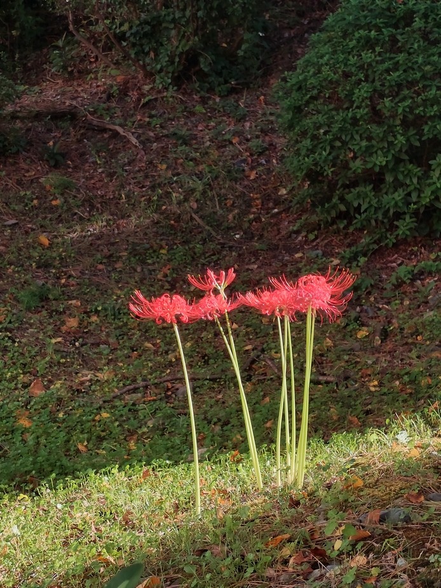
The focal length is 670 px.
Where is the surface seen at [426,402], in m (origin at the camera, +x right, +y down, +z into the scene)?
(1.34, 0.71, 4.36)

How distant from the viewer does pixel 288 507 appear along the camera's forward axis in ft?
9.16

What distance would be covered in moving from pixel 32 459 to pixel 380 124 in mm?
4014

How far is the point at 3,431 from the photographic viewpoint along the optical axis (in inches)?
192

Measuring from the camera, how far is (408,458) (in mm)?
3010

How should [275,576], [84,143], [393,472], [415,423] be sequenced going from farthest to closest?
1. [84,143]
2. [415,423]
3. [393,472]
4. [275,576]

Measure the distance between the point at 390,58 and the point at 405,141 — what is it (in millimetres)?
765

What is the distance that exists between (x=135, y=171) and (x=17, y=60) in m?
3.97

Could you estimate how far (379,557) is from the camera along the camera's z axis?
2.26 metres

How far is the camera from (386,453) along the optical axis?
3.17 m

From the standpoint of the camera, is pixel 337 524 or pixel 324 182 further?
pixel 324 182

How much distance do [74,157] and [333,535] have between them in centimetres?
702

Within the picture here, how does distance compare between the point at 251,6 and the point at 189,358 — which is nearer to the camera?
the point at 189,358

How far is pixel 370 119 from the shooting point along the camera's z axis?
6000mm

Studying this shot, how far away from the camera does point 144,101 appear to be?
364 inches

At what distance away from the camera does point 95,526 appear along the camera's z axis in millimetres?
3275

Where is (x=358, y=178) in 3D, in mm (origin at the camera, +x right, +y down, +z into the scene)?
(1269, -1061, 6188)

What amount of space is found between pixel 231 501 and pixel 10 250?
15.9 feet

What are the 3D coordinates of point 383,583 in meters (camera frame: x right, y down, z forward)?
(0.51, 0.91, 2.11)

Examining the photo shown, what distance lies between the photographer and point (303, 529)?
2.49 metres

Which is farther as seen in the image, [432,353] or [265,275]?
[265,275]

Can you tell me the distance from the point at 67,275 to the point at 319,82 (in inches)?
122

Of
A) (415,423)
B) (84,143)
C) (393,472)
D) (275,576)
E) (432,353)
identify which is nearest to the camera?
(275,576)
